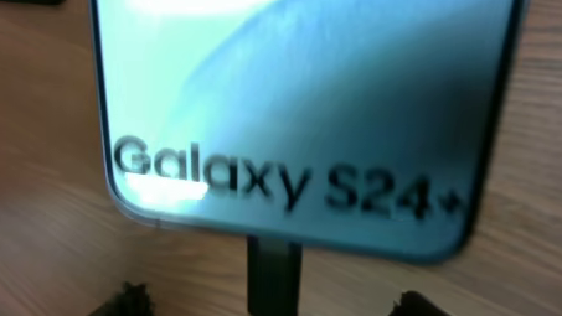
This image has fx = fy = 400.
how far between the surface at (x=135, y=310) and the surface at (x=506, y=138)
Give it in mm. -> Straight line: 289 millimetres.
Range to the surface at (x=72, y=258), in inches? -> 19.6 inches or so.
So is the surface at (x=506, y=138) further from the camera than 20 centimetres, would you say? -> Yes
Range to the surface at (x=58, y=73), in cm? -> The depth is 51.6 centimetres.
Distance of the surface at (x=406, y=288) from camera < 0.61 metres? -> Yes
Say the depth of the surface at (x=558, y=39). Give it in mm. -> It's roughly 279 millimetres from the lens.
